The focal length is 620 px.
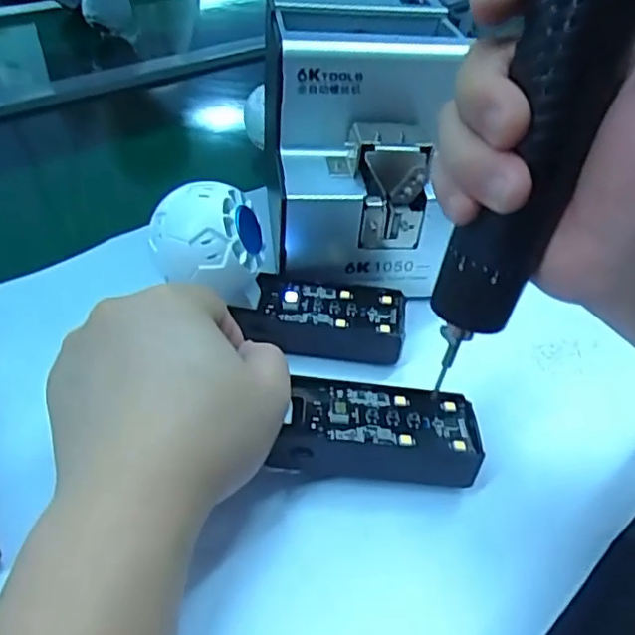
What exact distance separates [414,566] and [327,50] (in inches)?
11.01

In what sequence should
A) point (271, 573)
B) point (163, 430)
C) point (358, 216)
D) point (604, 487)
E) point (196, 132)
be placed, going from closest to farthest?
1. point (163, 430)
2. point (271, 573)
3. point (604, 487)
4. point (358, 216)
5. point (196, 132)

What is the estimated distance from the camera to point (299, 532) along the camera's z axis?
28.1cm

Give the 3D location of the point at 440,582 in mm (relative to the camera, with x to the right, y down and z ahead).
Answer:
(54, 117, 271)

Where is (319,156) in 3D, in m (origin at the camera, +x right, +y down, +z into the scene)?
(0.002, -0.100, 0.385)

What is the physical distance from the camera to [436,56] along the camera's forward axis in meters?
0.361

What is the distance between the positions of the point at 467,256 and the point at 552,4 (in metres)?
0.087

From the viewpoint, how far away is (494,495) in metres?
0.308

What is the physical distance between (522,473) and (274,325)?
15.7 centimetres

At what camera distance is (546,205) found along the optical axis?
0.222 m

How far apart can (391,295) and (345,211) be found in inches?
2.25

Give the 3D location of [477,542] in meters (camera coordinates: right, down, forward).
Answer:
(0.075, 0.106, 0.290)

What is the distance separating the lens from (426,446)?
0.288 m

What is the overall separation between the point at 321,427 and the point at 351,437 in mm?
15

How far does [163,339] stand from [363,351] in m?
0.147

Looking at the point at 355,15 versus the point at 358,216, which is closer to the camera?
the point at 358,216

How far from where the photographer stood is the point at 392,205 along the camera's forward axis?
36.3 centimetres

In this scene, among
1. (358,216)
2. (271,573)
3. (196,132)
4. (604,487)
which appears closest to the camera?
(271,573)

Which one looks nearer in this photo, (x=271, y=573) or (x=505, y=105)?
(x=505, y=105)

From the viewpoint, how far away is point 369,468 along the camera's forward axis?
29.1 centimetres

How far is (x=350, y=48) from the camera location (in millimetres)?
357

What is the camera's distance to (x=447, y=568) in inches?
10.93

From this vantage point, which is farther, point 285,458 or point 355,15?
point 355,15
